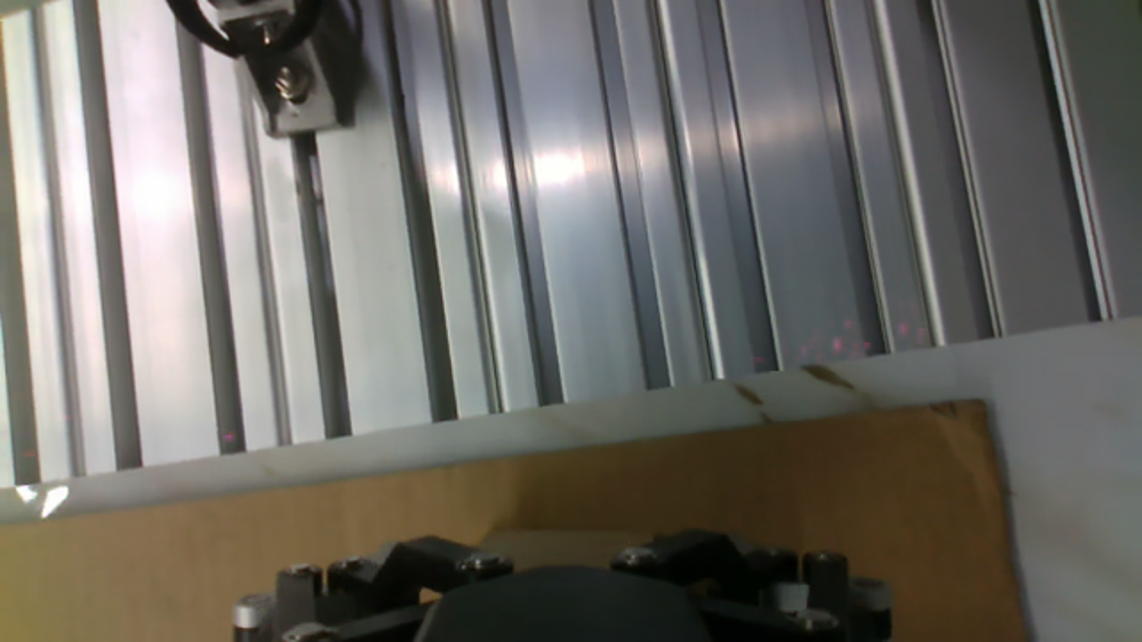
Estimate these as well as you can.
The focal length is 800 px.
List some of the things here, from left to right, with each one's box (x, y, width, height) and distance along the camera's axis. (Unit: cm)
- brown cardboard sheet: [0, 401, 1024, 241]; 22.3 cm
- metal bracket: [211, 0, 148, 137]; 30.5 cm

